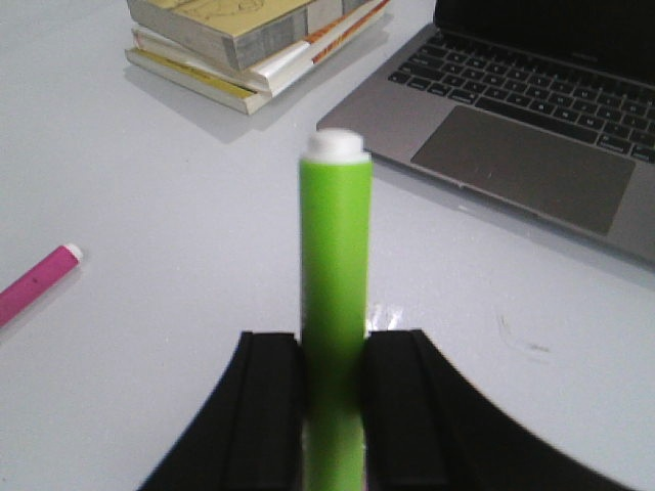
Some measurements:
I'm wondering how far the spot at column 628, row 415 is from the spot at column 631, row 470. (in cm) Roughly is fine. Tell me briefly.
Answer: Straight-line distance, the spot at column 631, row 470 to the spot at column 628, row 415: 3 cm.
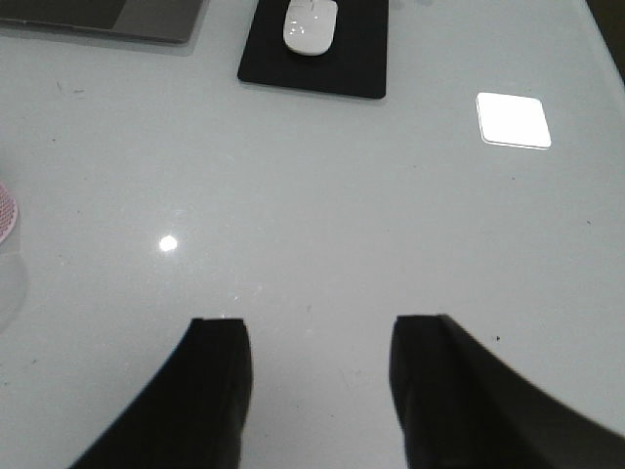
I'm wondering how far the spot at column 62, row 325 is from the spot at column 407, row 418. (in cm) Roughly is fine. Tell me briefly.
Answer: Straight-line distance, the spot at column 407, row 418 to the spot at column 62, row 325: 33 cm.
